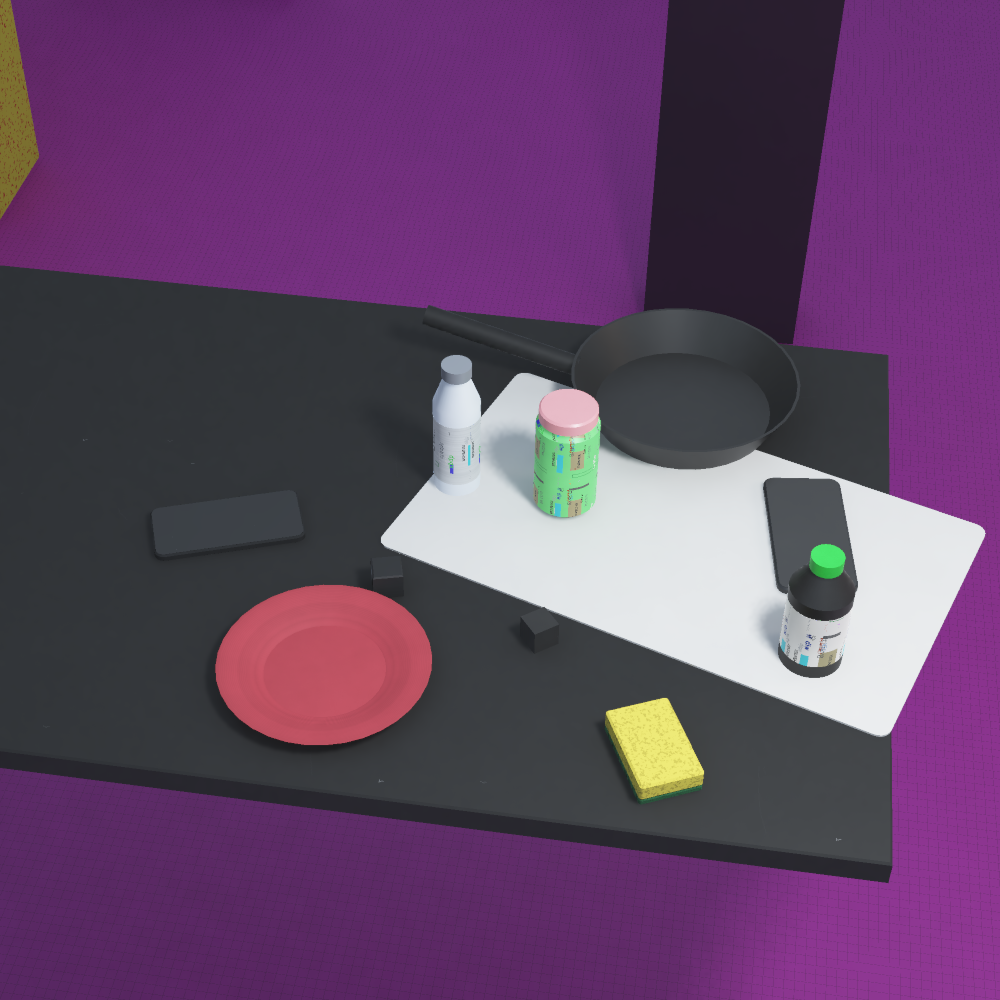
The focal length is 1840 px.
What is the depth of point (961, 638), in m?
2.81
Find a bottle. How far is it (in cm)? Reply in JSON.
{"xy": [456, 429], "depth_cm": 179.4}
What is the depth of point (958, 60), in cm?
411.4
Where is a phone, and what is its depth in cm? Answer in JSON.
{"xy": [805, 523], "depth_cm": 181.9}
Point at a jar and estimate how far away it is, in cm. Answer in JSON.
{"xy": [566, 453], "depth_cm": 176.8}
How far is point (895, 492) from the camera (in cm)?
305.3
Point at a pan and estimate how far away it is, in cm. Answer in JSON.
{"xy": [667, 381], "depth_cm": 198.7}
